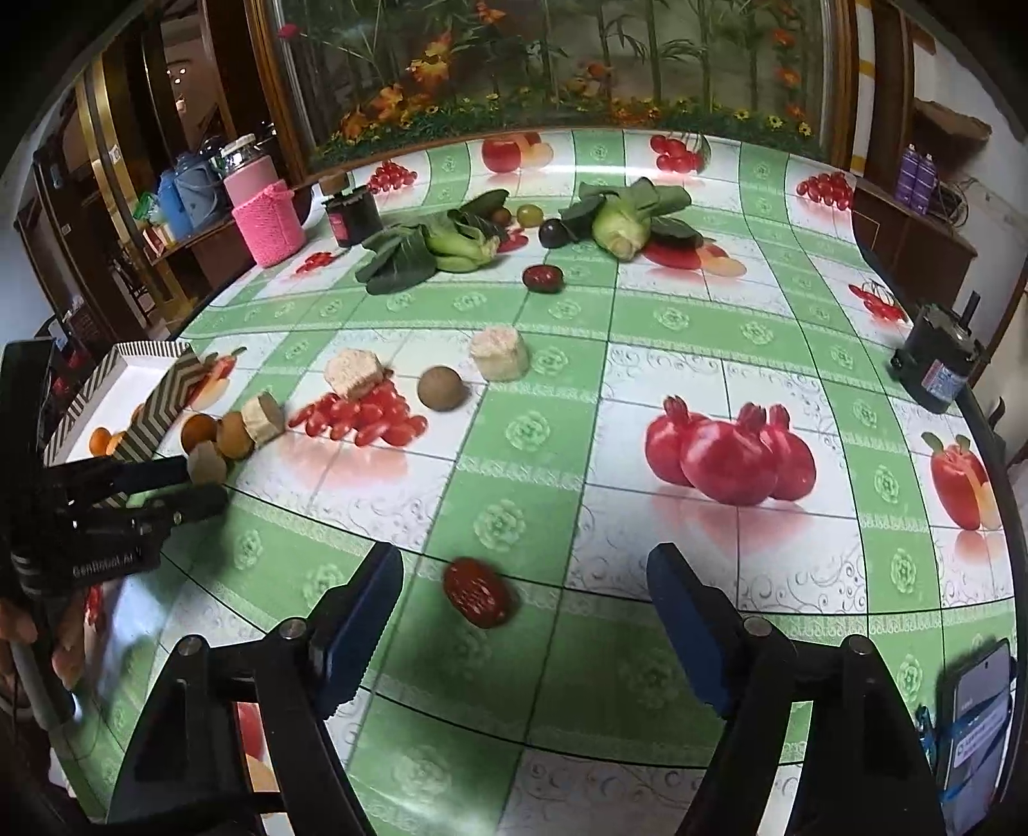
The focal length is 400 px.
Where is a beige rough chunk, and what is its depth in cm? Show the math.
Position in the image: (498, 349)
Edges: (477, 366), (524, 342)
Size in the image = sqrt((524 - 477)^2 + (366 - 342)^2) = 53 px
Physical size: about 2.7 cm
Distance from the camera = focal length * physical size / size in the image = 400 * 2.7 / 53 = 20.4 cm
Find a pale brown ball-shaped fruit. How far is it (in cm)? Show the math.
Position in the image: (441, 387)
Edges: (430, 368), (451, 410)
Size in the image = sqrt((451 - 430)^2 + (410 - 368)^2) = 47 px
Physical size: about 2.3 cm
Distance from the camera = focal length * physical size / size in the image = 400 * 2.3 / 47 = 19.6 cm
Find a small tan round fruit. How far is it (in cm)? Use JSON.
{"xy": [233, 439], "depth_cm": 18.4}
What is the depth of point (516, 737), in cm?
10.6
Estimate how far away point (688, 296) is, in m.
0.243
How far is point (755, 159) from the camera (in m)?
0.304
